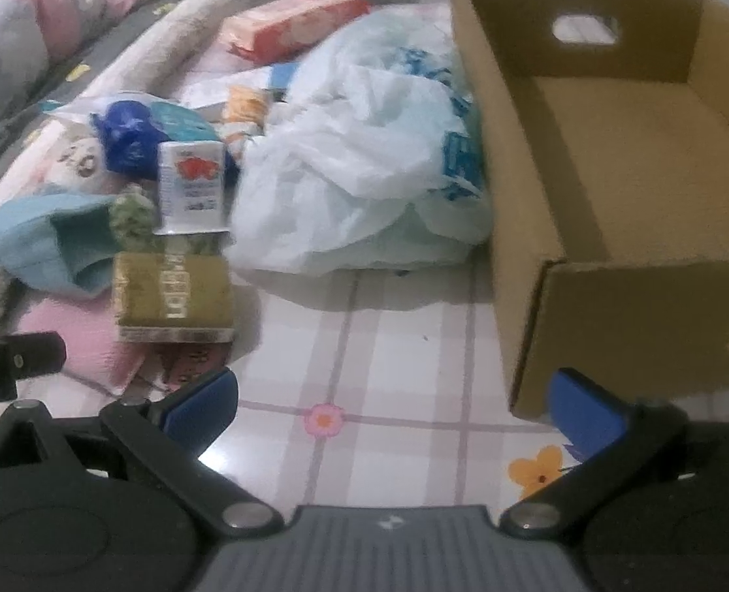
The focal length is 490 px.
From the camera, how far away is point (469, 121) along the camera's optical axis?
0.261m

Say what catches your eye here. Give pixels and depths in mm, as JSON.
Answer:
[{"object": "empty cardboard box", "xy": [679, 174], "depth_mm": 324}, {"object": "tissue pack", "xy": [176, 298], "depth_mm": 282}]

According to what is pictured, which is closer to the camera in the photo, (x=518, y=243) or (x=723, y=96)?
(x=518, y=243)

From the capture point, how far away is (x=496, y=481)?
0.723 ft

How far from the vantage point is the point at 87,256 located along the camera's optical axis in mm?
300

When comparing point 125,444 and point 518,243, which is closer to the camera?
point 125,444

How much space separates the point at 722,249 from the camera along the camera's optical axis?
27.2 centimetres

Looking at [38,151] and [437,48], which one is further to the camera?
[38,151]

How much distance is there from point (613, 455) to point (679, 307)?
5.14 inches

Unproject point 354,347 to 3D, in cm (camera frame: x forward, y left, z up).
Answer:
(28.3, 0.6, -3.0)

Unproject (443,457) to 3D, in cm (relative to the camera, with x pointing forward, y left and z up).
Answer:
(23.3, -3.9, -8.1)

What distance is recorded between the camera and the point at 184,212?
32.9 cm

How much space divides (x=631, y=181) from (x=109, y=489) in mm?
378

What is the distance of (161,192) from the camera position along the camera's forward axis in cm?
32.6

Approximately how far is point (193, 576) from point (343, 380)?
0.223 meters

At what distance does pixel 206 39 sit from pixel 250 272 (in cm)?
52.1

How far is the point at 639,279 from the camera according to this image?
0.513 feet

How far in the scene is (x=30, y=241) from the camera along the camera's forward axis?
27.8 centimetres
